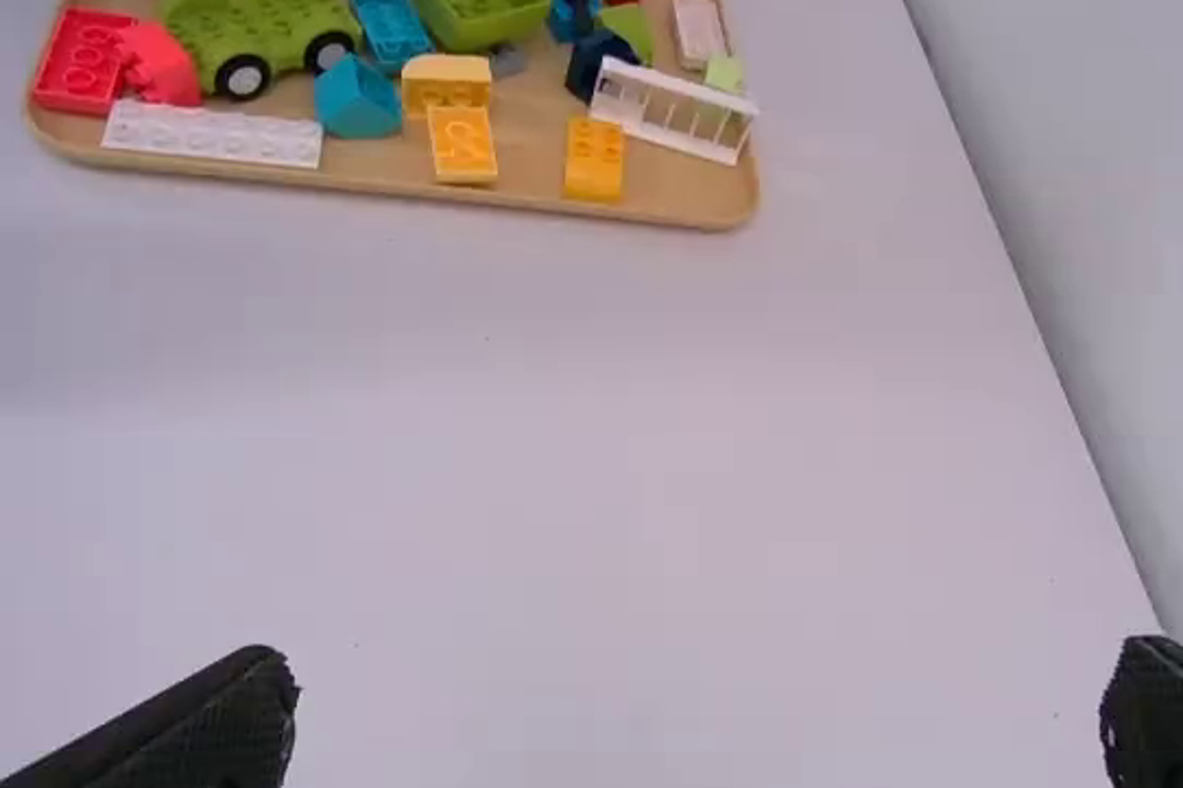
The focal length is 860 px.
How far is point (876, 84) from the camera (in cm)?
63.8
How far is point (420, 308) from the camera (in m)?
0.422
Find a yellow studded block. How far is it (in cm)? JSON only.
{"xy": [594, 171], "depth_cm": 47.6}
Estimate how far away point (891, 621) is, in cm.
41.3
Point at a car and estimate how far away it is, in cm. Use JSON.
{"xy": [289, 22], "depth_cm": 45.8}
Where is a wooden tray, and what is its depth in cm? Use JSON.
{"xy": [671, 190], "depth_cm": 51.2}
